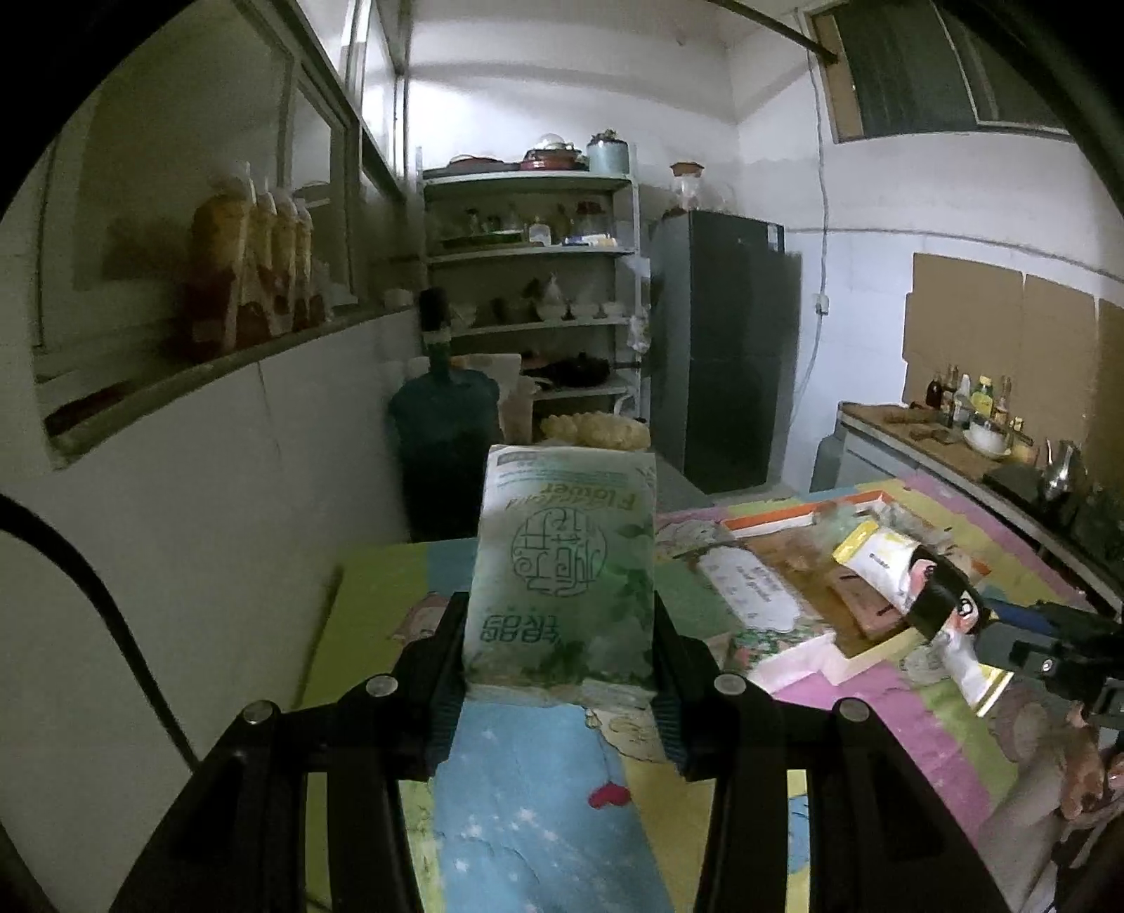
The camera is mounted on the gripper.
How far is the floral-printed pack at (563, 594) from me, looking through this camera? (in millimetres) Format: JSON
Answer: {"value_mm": 100}
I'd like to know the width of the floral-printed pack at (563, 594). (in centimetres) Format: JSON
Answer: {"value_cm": 4}
